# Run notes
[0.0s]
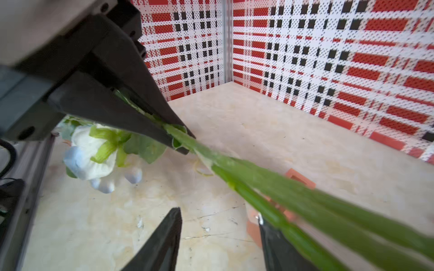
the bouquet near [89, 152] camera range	0.15 metres.
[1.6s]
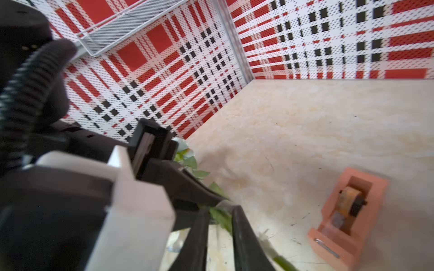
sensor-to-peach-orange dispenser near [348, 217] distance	0.20 metres.
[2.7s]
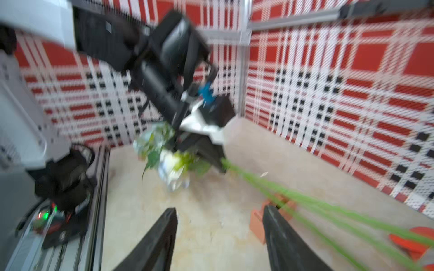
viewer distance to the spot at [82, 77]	0.54 metres.
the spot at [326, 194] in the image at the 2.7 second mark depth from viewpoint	0.45 metres.
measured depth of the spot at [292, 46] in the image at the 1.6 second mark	0.54 metres.
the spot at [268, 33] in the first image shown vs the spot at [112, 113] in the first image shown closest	The spot at [112, 113] in the first image shown.
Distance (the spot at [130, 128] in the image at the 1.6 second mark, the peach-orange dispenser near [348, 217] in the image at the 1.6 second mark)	0.65 metres.
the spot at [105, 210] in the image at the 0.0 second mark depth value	0.28 metres.
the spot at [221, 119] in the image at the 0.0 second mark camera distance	0.51 metres.
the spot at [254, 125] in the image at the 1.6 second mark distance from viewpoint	0.50 metres.
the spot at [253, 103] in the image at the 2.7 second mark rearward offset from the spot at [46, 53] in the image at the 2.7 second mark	0.42 metres.
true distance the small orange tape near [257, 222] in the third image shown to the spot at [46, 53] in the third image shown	0.77 metres.
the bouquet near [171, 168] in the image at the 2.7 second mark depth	0.29 metres.
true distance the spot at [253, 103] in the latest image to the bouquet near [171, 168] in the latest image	0.71 metres.
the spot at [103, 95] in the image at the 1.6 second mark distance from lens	0.52 metres.
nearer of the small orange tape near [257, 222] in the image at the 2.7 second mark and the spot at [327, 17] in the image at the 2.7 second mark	The small orange tape near [257, 222] in the image at the 2.7 second mark.
